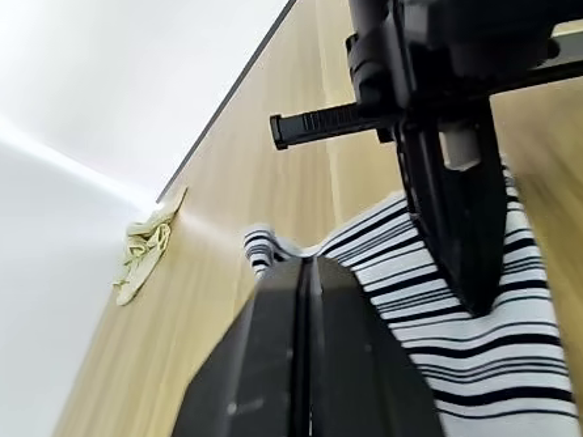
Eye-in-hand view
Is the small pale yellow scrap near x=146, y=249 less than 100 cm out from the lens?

Yes

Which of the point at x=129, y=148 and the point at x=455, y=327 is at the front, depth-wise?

The point at x=455, y=327

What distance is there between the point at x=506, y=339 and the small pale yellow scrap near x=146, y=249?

68.6 cm

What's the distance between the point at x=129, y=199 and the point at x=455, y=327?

91.8 cm

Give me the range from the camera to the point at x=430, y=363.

16.4 cm

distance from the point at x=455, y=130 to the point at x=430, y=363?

9.5 cm

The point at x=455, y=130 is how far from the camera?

15.1 cm

